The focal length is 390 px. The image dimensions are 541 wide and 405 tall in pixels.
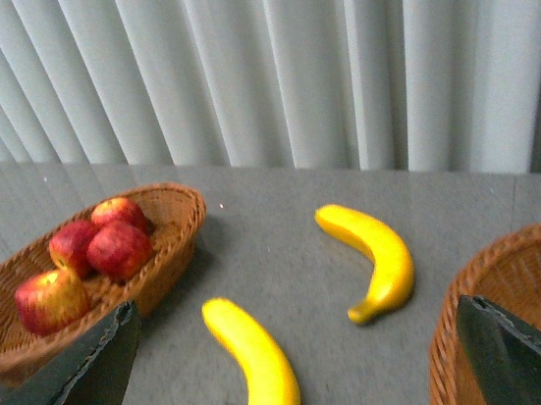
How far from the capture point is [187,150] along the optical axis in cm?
78.0

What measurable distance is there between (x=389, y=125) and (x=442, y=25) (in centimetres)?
14.9

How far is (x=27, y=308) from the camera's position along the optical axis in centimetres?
37.8

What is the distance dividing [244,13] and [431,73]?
29.4 cm

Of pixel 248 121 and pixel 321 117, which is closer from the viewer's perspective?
pixel 321 117

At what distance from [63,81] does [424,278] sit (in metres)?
0.778

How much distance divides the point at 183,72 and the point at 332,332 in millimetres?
538

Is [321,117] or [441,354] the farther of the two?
[321,117]

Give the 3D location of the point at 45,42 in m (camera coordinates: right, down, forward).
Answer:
(-0.439, -0.312, 0.752)

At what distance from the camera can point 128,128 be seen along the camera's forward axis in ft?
2.635

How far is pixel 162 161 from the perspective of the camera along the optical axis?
2.752 ft

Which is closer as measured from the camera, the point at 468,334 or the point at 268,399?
the point at 468,334

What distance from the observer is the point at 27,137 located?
94.7 centimetres

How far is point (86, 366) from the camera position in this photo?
0.071 metres

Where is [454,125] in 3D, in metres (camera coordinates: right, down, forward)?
(0.255, -0.107, 0.557)

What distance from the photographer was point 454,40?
1.652ft

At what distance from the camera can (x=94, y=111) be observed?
0.817m

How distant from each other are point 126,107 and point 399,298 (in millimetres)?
650

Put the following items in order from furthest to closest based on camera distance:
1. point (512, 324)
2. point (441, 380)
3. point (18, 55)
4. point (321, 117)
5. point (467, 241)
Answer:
point (18, 55), point (321, 117), point (467, 241), point (441, 380), point (512, 324)

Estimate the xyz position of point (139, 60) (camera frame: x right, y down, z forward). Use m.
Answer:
(-0.233, -0.253, 0.695)

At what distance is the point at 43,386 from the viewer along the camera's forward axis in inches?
2.55

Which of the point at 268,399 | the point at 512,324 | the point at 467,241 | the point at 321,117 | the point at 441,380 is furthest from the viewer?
the point at 321,117

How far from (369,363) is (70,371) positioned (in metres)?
0.290
